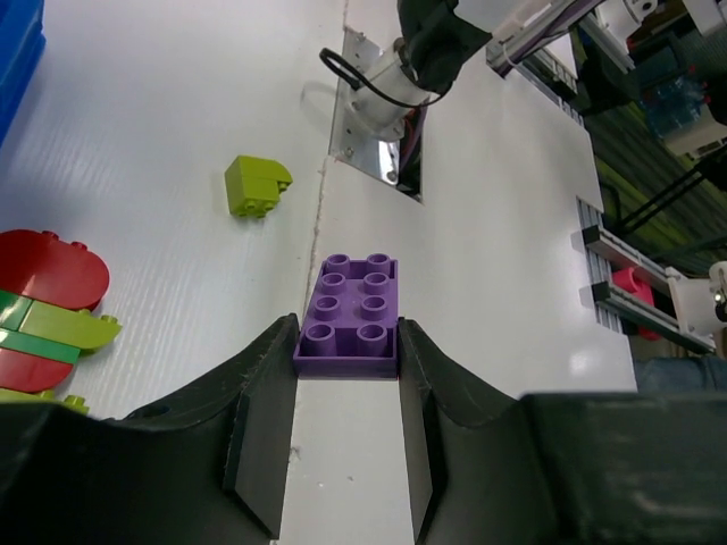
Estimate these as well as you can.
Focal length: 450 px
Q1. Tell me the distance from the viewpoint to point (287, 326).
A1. 0.134 metres from the camera.

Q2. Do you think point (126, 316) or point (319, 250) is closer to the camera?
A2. That would be point (126, 316).

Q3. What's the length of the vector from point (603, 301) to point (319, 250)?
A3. That's roughly 0.519 metres.

